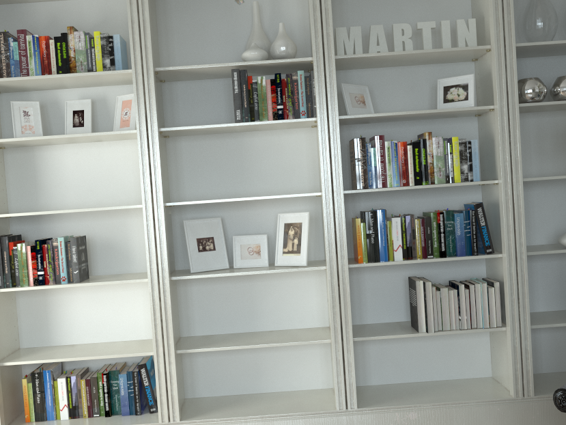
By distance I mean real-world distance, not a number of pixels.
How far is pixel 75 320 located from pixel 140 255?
56 centimetres

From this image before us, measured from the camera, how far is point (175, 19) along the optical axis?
360 centimetres

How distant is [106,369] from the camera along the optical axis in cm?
346

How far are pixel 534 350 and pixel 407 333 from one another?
0.91m

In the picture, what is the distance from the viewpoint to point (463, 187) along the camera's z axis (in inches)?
145

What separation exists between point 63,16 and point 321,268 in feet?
6.97

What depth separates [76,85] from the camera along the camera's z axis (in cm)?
351

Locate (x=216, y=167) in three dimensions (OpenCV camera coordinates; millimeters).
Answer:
(-402, -268, 3632)

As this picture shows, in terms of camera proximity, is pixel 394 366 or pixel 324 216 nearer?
pixel 324 216

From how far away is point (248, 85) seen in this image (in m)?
3.31

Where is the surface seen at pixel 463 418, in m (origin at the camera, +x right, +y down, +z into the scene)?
(0.98, 1.13, 3.32)

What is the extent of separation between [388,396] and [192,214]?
1.56 m

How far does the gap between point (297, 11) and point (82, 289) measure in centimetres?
210

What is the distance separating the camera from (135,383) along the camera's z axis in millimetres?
3413

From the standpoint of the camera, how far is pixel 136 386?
3.41 m

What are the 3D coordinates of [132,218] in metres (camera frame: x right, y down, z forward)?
(-0.91, 0.03, 3.63)

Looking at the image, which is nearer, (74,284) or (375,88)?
(74,284)

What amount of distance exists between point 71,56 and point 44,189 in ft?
2.65

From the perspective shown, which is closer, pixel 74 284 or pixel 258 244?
pixel 74 284

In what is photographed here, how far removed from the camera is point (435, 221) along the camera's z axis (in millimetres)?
3384

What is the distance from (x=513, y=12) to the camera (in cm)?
327
